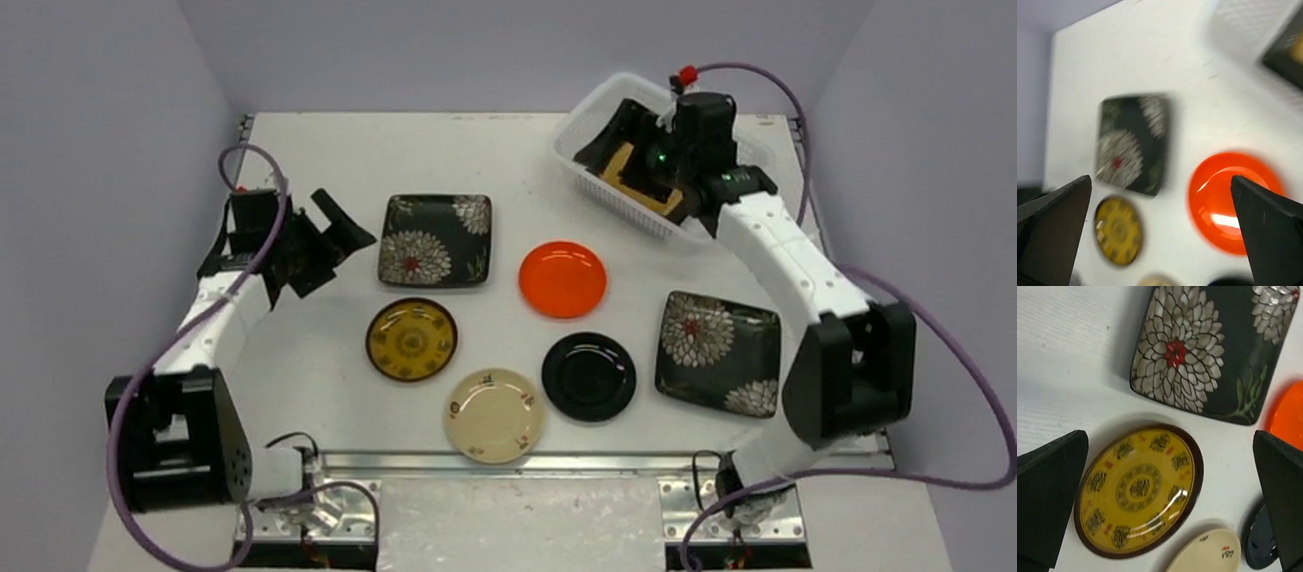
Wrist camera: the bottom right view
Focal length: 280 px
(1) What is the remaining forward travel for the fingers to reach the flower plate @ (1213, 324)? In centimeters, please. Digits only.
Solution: 17.0
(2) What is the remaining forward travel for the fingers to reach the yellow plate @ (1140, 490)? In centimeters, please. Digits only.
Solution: 3.4
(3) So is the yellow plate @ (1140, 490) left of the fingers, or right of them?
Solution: left
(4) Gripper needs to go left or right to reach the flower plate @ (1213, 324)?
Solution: right
